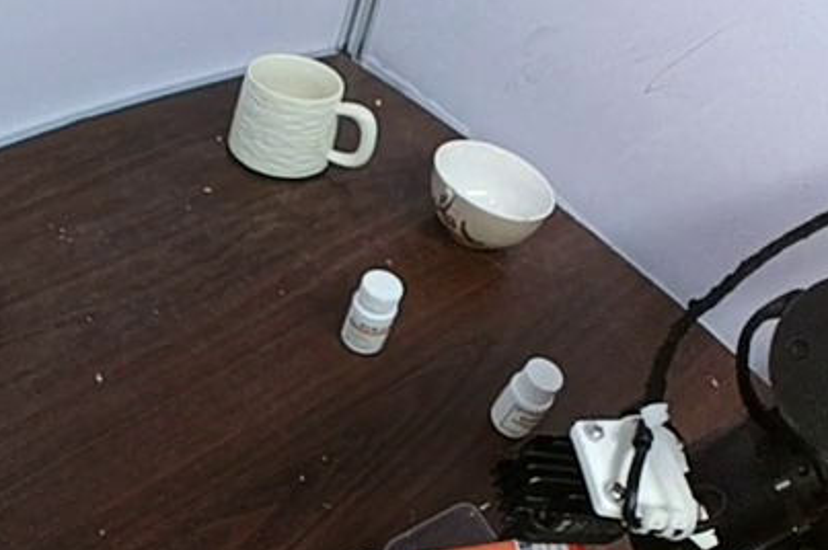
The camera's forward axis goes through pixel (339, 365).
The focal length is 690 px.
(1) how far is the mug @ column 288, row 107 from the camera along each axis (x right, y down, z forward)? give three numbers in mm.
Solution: -45, -224, 570
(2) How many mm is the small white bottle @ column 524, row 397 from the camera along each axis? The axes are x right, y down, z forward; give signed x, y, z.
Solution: 128, 21, 468
